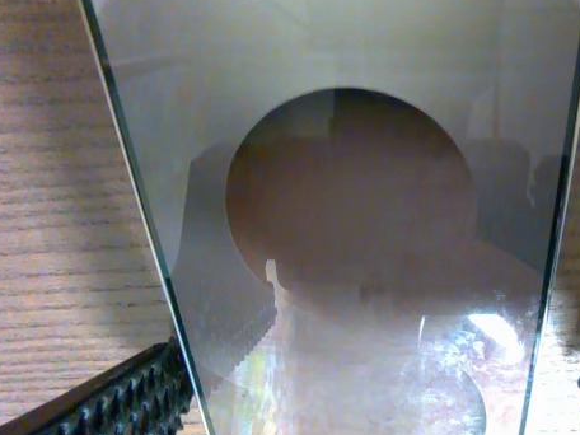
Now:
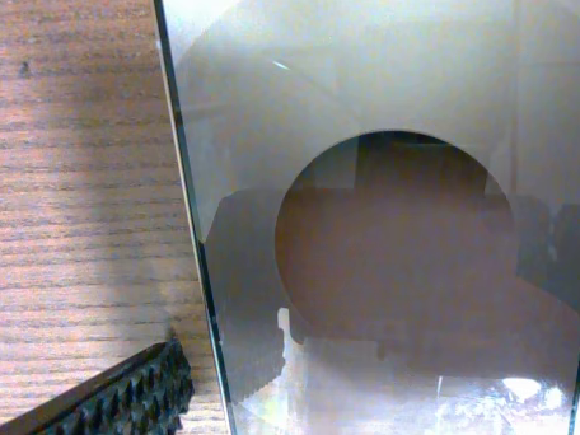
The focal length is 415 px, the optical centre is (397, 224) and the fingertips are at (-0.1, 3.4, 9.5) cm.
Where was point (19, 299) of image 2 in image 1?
out of view
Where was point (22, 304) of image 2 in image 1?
[0, 271]
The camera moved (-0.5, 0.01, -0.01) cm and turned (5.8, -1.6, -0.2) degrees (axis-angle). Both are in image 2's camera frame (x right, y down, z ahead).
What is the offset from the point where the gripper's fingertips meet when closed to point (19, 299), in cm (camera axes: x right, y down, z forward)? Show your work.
Same point in image 1: out of view, so can't triangulate
Depth by eye ≈ 9.5 cm
Right of the camera = (x − centre x) × depth ÷ focal length = (19 − 397) × 9.5 ÷ 415 = -8.7 cm
Down from the camera = (y − centre y) × depth ÷ focal length = (299 − 224) × 9.5 ÷ 415 = 1.7 cm
From the fingertips = (right, down, depth) − fingertips = (-8.7, 1.7, 9.5) − (-0.1, 3.4, 9.5) = (-8.6, -1.7, 0.0) cm
Would the fingertips close on that exact spot? no
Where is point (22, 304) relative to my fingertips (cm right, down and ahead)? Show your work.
Same point in image 1: (0, 271)
Lens distortion: small
With the camera's turn undone = (0, 271) rotated by (-5.8, 1.6, 0.2) degrees = (15, 311)
Disparity in x = 15 − 22 = -7 px, too small to triangulate
Depth by eye ≈ 9.6 cm
Right of the camera ≈ -8.8 cm
Down from the camera ≈ 1.9 cm
From the fingertips = (right, down, depth) − fingertips = (-8.8, 1.9, 9.6) − (-0.1, 3.4, 9.5) = (-8.7, -1.5, 0.1) cm
Would the fingertips close on that exact spot? no
